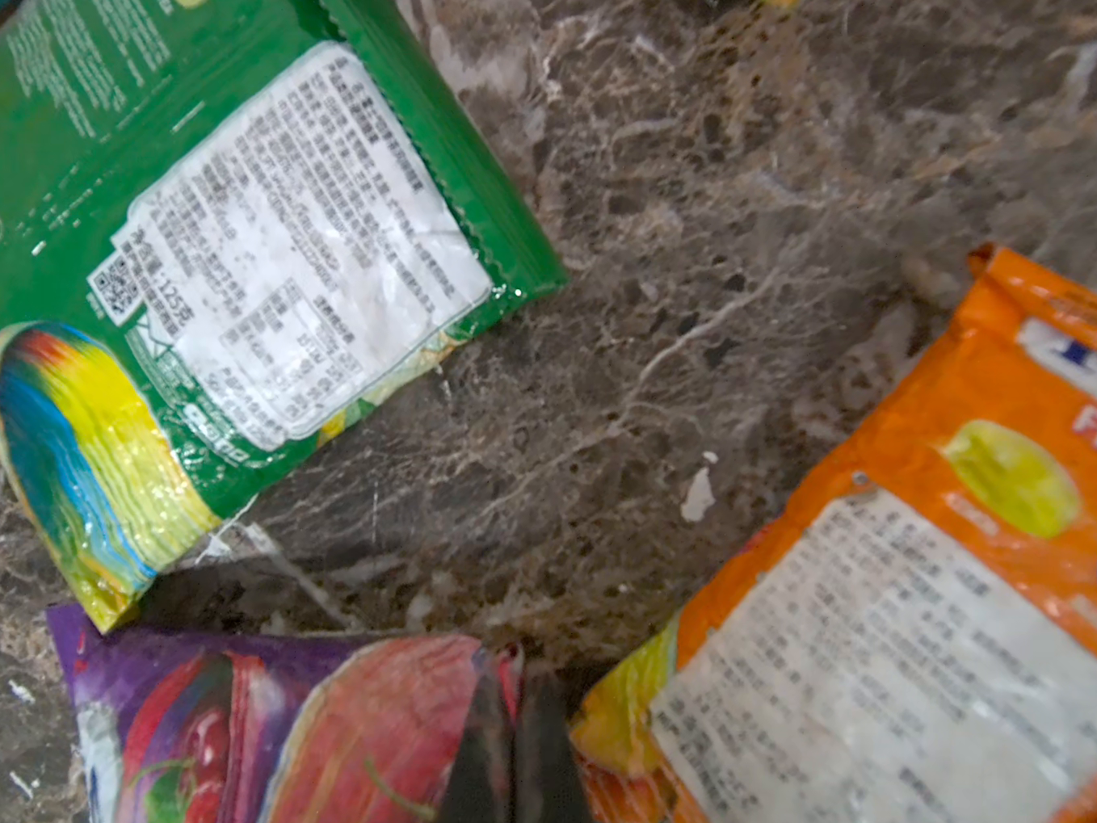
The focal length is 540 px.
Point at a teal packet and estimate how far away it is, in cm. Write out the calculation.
Location: (212, 222)
Endpoints: (18, 13), (338, 433)
Size in the image = √((338 - 18)² + (433 - 13)²) = 528 px
Actual size ≈ 11.6 cm
Distance = focal length · actual size / size in the image = 540 · 11.6 / 528 = 11.9 cm
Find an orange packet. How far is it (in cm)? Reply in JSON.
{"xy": [998, 623], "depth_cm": 8.2}
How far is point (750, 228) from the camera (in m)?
0.115
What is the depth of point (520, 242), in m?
0.100
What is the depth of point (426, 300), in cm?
11.2
